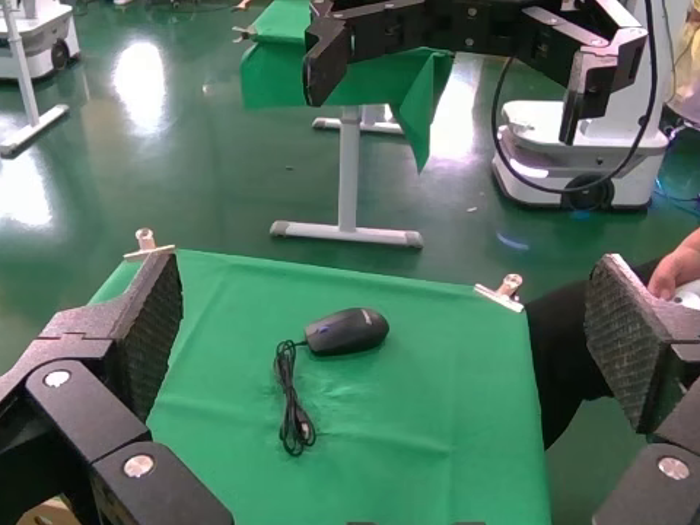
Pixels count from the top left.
Q: How far apart are the mouse at (347, 330) and pixel (524, 236) in real space, point to point?
A: 1.70 m
Q: How far apart are pixel (325, 451) and pixel (455, 131) in real space, point to point?
A: 2.57 m
Q: How far apart are pixel (374, 374) and pixel (104, 188) in real space, point to point?
A: 2.09 m
Q: How far apart are pixel (296, 45) and pixel (253, 441) in real space, point to point?
A: 1.23 m
Q: Would you say pixel (524, 236) or pixel (374, 374) is farther from the camera?
A: pixel (524, 236)
Q: how far away is the mouse at (347, 330) from the camera in this shot
A: 0.78 m
